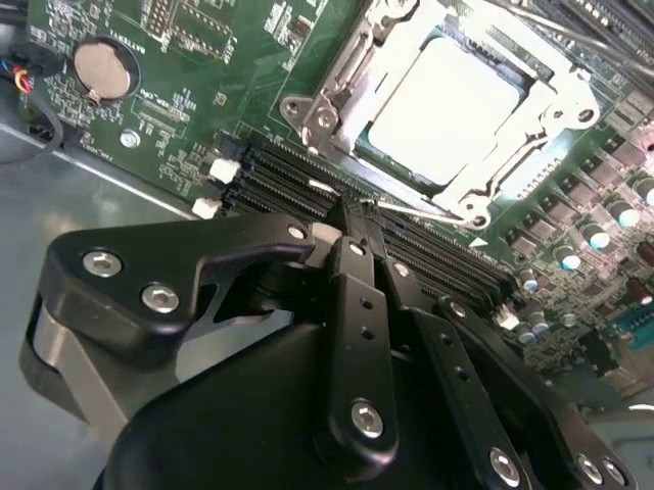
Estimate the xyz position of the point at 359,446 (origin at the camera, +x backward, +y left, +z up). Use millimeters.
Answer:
(-58, -5, -29)

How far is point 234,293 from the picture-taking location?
106 millimetres

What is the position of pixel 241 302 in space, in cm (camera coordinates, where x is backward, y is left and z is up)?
(-10.5, 2.2, -1.5)

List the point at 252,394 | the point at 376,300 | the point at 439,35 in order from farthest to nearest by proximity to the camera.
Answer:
the point at 439,35 → the point at 376,300 → the point at 252,394

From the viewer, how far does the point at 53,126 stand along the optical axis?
0.160 meters

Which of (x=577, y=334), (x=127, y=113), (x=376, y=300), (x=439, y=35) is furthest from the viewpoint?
(x=577, y=334)

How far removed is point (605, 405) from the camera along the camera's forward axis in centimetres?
20.5

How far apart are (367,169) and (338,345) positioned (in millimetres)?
104

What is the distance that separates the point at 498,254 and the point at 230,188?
0.125m

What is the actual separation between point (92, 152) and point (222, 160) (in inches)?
2.54

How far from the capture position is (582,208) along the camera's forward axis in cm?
17.1

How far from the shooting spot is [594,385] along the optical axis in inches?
8.36

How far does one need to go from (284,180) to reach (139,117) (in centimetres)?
6.3

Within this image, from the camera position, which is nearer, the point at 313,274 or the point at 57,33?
the point at 313,274

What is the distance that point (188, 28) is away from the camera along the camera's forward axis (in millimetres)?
140

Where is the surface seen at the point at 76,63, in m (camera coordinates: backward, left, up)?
(-0.144, 0.090, 0.065)

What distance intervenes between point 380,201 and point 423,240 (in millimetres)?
29

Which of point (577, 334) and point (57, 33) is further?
point (577, 334)

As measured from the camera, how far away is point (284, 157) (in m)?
0.164

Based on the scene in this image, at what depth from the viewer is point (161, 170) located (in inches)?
6.89

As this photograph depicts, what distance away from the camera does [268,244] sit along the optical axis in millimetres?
100

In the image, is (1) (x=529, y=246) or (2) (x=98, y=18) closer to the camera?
(2) (x=98, y=18)

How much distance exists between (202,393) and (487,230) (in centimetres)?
15.4
